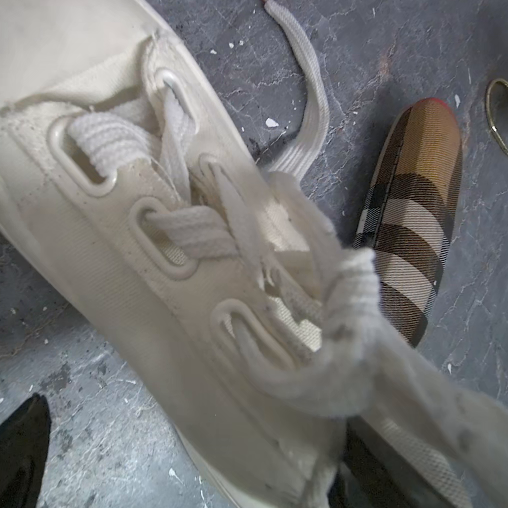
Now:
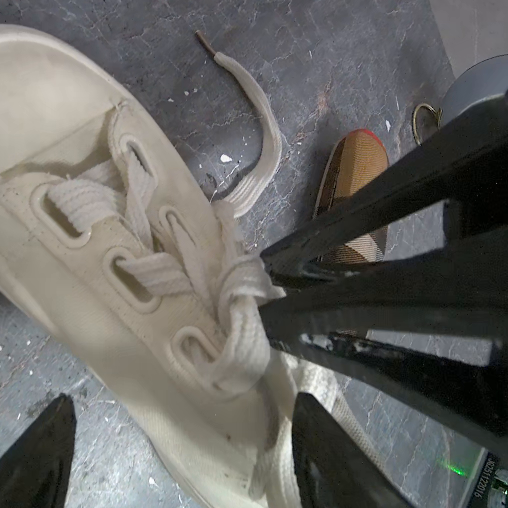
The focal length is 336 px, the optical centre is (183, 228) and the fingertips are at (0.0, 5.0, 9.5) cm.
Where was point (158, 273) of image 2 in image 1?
[196, 230]
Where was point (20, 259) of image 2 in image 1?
[34, 205]
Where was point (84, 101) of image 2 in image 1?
[114, 26]
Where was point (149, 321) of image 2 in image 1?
[182, 289]
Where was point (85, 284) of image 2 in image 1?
[107, 240]
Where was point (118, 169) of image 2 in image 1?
[152, 107]
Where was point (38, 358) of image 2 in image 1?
[54, 326]
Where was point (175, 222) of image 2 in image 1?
[219, 172]
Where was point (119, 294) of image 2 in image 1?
[146, 254]
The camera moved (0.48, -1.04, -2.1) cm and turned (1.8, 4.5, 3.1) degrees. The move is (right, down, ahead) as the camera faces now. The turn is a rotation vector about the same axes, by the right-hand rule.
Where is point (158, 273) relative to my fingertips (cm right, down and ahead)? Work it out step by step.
Same point in image 1: (196, 230)
Lens distortion: small, but non-square pixels can throw off triangulation
Estimated depth ≈ 11.0 cm
Right of the camera = (x - centre x) × depth / focal length = (158 - 183) × 11.0 / 336 = -0.8 cm
Down from the camera = (y - centre y) × depth / focal length = (273 - 228) × 11.0 / 336 = 1.5 cm
Offset = (right, down, depth) - fingertips = (-0.8, 1.5, 11.0) - (0.0, 5.0, 9.5) = (-0.8, -3.5, 1.5) cm
Between the fingers? no
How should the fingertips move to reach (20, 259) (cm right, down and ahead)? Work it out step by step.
Same point in image 1: (34, 205)
Lens distortion: small, but non-square pixels can throw off triangulation
Estimated depth ≈ 11.3 cm
Right of the camera = (x - centre x) × depth / focal length = (20 - 183) × 11.3 / 336 = -5.5 cm
Down from the camera = (y - centre y) × depth / focal length = (259 - 228) × 11.3 / 336 = 1.0 cm
Offset = (right, down, depth) - fingertips = (-5.5, 1.0, 11.3) - (0.0, 5.0, 9.5) = (-5.5, -4.0, 1.8) cm
Between the fingers? no
